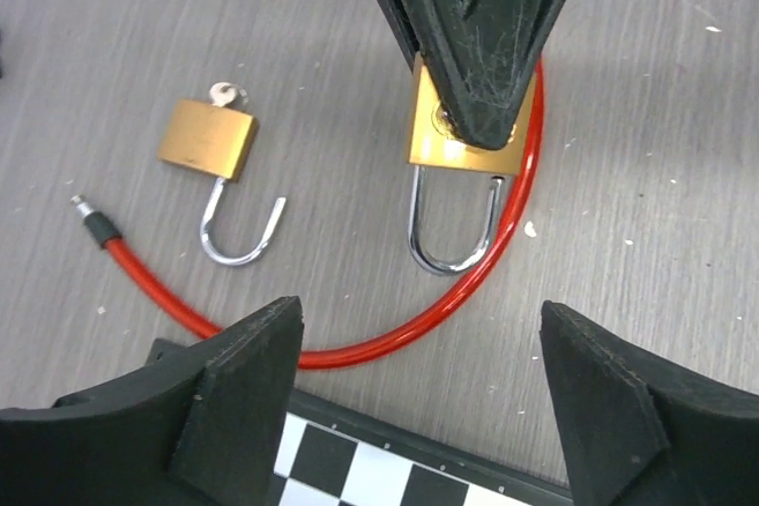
Operator: If an object sitting exactly at the photo's centre swapped places with the brass padlock seen at (206,146), which way would that object move, right or left?
Robot: Left
Operator: Someone facing the camera is told to glance toward the brass padlock seen at (206,146). With 12 o'clock straight ahead, should they glance nearer 9 o'clock or 3 o'clock?
Robot: 3 o'clock
